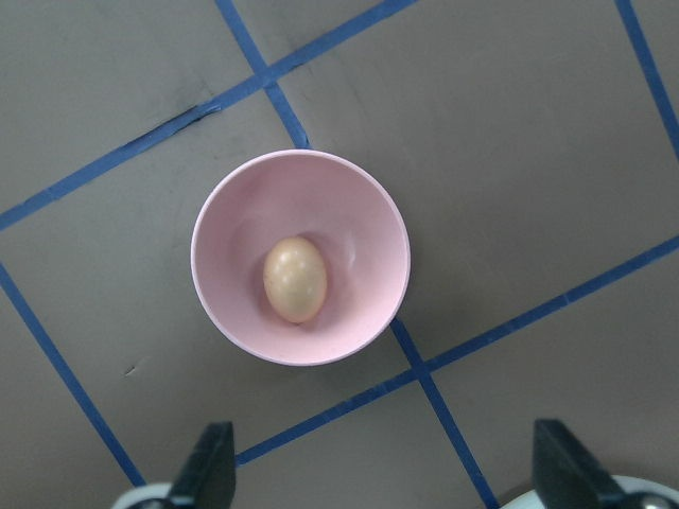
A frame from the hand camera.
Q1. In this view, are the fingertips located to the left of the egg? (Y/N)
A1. N

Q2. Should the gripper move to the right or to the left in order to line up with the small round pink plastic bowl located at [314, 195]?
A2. left

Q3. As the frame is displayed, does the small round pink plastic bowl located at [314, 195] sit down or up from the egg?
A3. up

